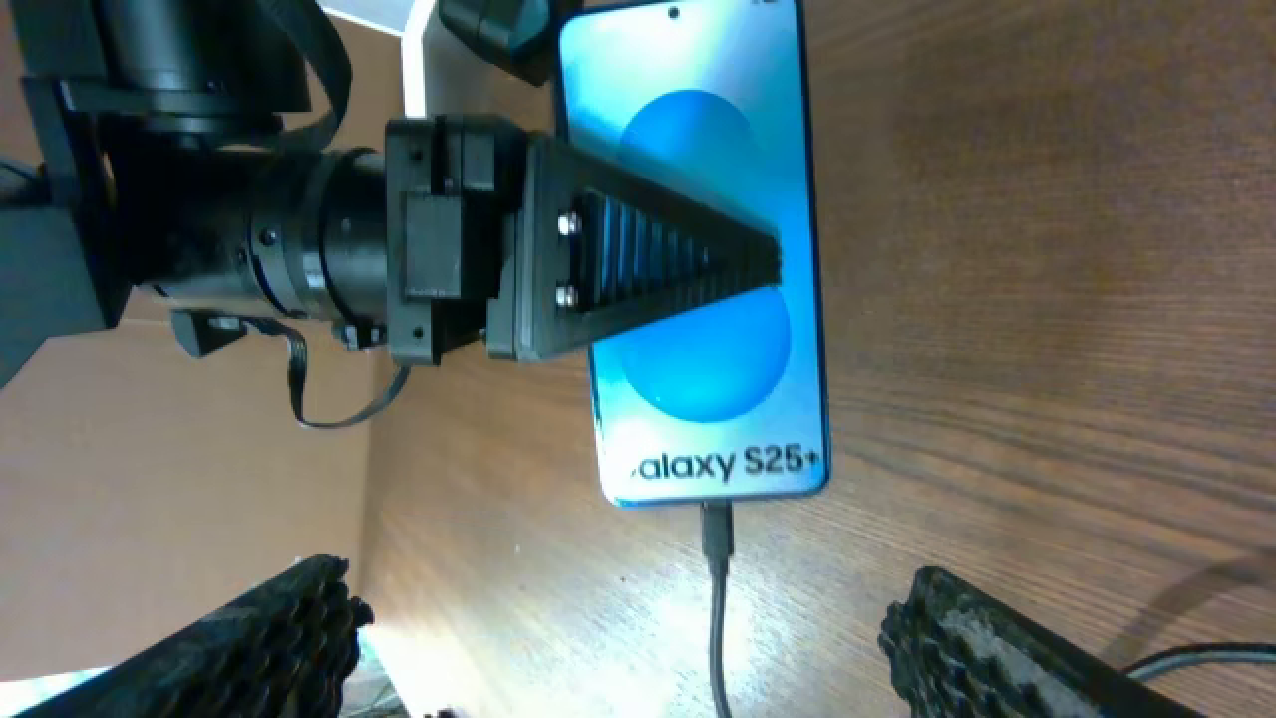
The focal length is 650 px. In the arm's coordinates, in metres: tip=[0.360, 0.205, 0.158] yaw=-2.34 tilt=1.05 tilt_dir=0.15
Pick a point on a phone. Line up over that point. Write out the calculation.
Phone: pixel (684, 70)
Spot straight below the gripper: (1088, 515)
Error right in the image ≈ -0.041 m
Error up in the image ≈ 0.119 m
Image right, in the arm's axes = (cos(yaw), sin(yaw)) = (cos(-2.34), sin(-2.34)) = (-0.696, -0.718)
Image up, in the arm's axes = (-sin(yaw), cos(yaw)) = (0.718, -0.696)
Move = error right · image right + error up · image up = -0.041 · (-0.696, -0.718) + 0.119 · (0.718, -0.696) = (0.114, -0.053) m
Goal = tip + move = (0.360, 0.205) + (0.114, -0.053) = (0.474, 0.152) m
Length of the move = √(0.114² + (-0.053)²) = 0.126 m
Lined up before the move (within 0.02 m)? 0.126 ≥ 0.02, so no
